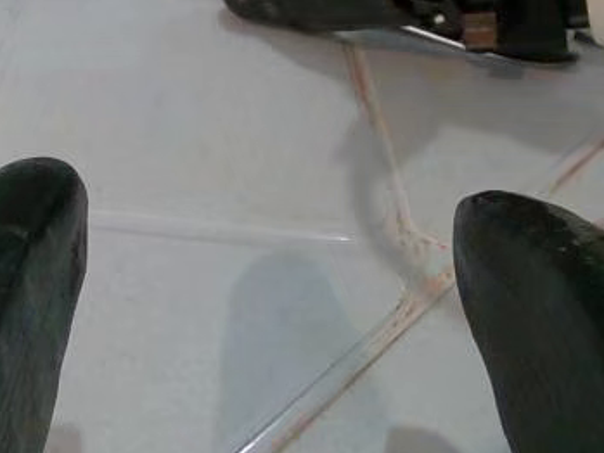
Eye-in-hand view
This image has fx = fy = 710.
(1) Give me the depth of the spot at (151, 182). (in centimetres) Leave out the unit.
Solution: 16.9
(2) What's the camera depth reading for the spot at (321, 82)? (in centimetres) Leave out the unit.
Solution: 19.5
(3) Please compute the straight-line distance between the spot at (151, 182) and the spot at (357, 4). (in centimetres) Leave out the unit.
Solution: 7.6
